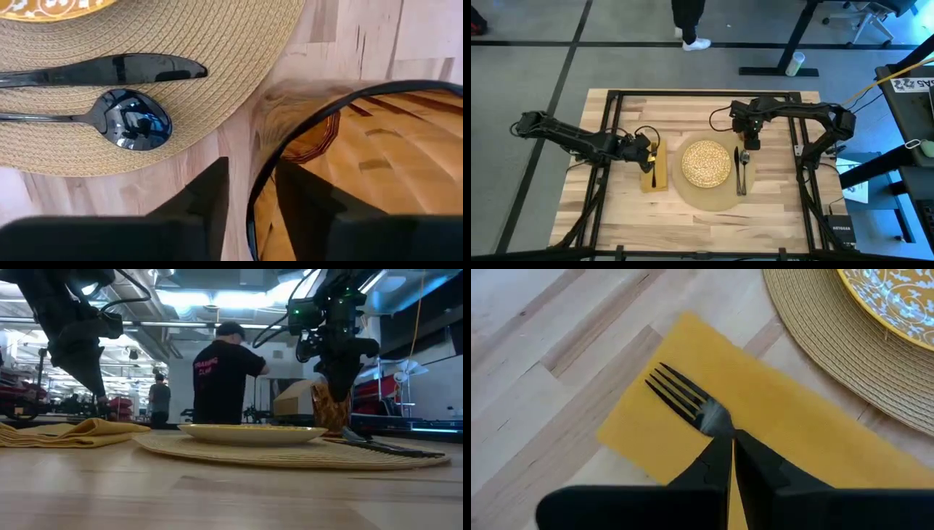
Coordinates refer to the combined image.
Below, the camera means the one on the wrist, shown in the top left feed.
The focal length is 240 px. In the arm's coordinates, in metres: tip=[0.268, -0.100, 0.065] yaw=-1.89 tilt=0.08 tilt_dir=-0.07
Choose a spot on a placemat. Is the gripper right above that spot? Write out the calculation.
Placemat: pixel (217, 109)
Spot straight below the gripper: (245, 128)
Offset right in the image ≈ -0.021 m
Offset up in the image ≈ 0.015 m
Image right, in the arm's axes = (cos(yaw), sin(yaw)) = (cos(-1.89), sin(-1.89)) = (-0.314, -0.949)
Image up, in the arm's axes = (-sin(yaw), cos(yaw)) = (0.949, -0.314)
Move = offset right · image right + offset up · image up = -0.021 · (-0.314, -0.949) + 0.015 · (0.949, -0.314) = (0.021, 0.015) m
Goal = tip + move = (0.268, -0.100) + (0.021, 0.015) = (0.289, -0.085) m
Length of the move = √(0.021² + 0.015²) = 0.026 m
Lined up (within 0.02 m)? 0.026 ≥ 0.02, so no
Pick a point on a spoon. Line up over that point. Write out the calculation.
Spoon: pixel (134, 120)
Spot straight below the gripper: (245, 128)
Offset right in the image ≈ -0.075 m
Offset up in the image ≈ 0.012 m
Image right, in the arm's axes = (cos(yaw), sin(yaw)) = (cos(-1.89), sin(-1.89)) = (-0.314, -0.949)
Image up, in the arm's axes = (-sin(yaw), cos(yaw)) = (0.949, -0.314)
Move = offset right · image right + offset up · image up = -0.075 · (-0.314, -0.949) + 0.012 · (0.949, -0.314) = (0.035, 0.067) m
Goal = tip + move = (0.268, -0.100) + (0.035, 0.067) = (0.303, -0.033) m
Length of the move = √(0.035² + 0.067²) = 0.076 m
Lined up before the move (within 0.02 m)? 0.076 ≥ 0.02, so no
